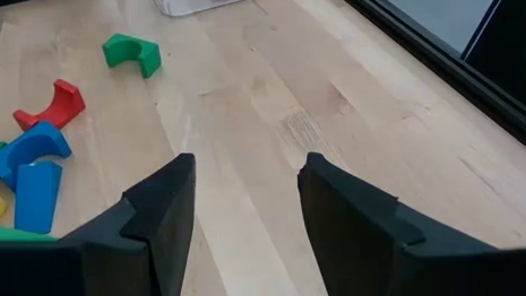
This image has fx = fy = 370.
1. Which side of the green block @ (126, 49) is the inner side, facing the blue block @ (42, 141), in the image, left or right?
left
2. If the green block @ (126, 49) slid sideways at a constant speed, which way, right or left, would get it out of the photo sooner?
left
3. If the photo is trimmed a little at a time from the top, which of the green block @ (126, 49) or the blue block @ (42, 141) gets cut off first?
the green block
